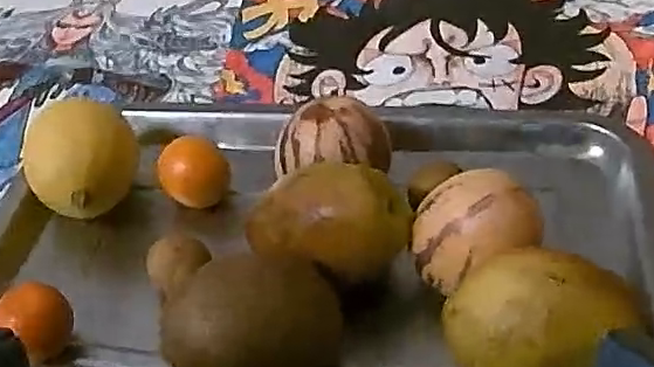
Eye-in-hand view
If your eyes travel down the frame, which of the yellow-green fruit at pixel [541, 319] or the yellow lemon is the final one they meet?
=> The yellow-green fruit
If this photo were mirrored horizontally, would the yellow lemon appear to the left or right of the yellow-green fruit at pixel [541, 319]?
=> Right
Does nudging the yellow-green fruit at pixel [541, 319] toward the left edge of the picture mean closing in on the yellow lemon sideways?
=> Yes
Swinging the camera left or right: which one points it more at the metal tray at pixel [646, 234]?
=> Right
